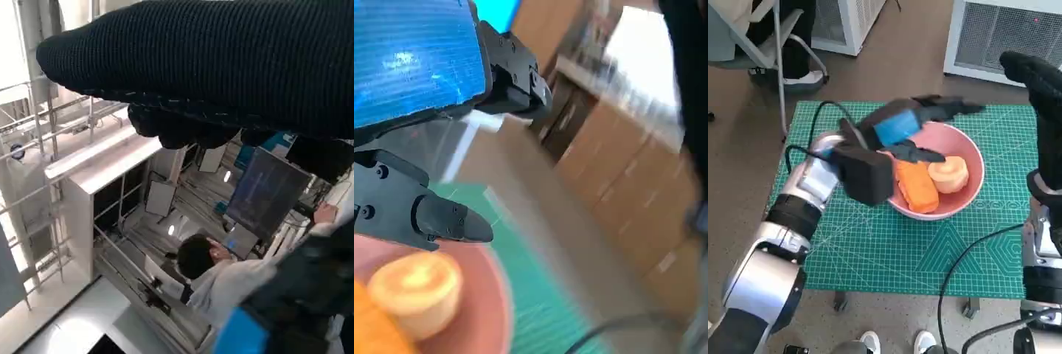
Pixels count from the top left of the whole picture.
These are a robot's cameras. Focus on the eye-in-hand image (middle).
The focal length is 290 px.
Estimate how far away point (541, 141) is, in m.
3.135
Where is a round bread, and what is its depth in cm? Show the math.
Pixel: (416, 290)
Edge pixels: (393, 316), (452, 257)
Span in pixels = √((452 - 393)² + (316 - 257)²) = 83 px
Real span ≈ 7.0 cm
Distance from the camera = focal length · real span / span in pixels = 290 · 7.0 / 83 = 24.5 cm
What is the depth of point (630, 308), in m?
1.686
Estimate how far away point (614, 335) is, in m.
1.405
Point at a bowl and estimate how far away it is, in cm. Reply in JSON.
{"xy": [493, 295], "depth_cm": 23.7}
